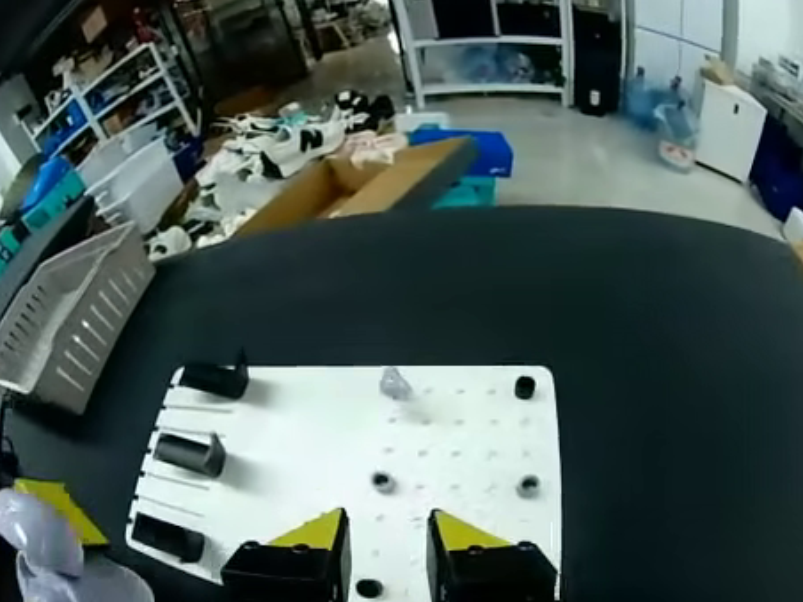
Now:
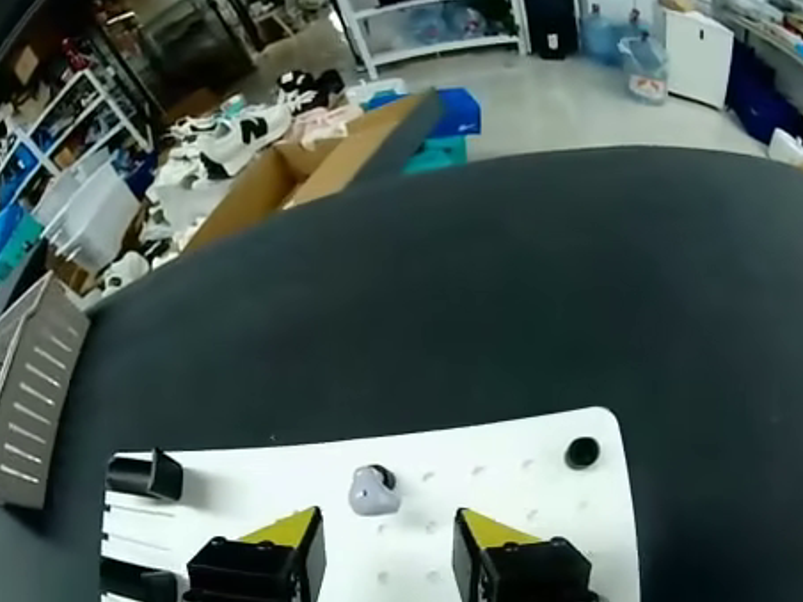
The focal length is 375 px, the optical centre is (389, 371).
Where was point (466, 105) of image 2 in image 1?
[500, 149]
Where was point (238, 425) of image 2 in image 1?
[296, 354]
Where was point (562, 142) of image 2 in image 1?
[585, 197]
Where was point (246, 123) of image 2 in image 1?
[305, 133]
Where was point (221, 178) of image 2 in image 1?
[274, 177]
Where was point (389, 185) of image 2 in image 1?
[427, 213]
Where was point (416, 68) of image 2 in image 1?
[462, 104]
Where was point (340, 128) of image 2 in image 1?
[386, 155]
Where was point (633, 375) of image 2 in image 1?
[569, 354]
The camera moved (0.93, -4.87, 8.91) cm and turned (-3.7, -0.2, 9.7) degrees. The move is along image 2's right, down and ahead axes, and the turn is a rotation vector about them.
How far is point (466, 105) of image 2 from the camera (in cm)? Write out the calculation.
Same point in image 1: (500, 149)
Lens distortion: too large to triangulate
Estimated depth ≈ 90.3 cm
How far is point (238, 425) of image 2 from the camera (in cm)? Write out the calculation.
Same point in image 1: (296, 354)
Lens distortion: too large to triangulate
Estimated depth ≈ 19.2 cm
